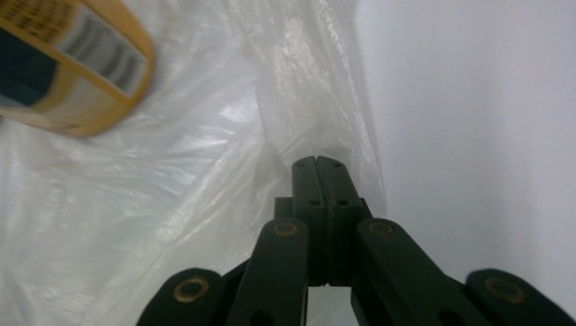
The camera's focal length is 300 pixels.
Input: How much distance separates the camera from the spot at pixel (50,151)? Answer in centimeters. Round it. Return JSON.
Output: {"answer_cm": 13}
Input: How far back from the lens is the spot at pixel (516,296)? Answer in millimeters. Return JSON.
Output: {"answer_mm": 53}
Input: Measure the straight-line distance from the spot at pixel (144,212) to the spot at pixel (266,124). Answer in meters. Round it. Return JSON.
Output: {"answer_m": 0.06}
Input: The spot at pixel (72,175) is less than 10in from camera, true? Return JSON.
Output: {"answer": true}
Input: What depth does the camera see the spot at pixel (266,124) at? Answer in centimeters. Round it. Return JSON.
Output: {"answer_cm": 11}
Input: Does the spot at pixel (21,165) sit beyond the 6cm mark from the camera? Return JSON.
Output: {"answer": true}
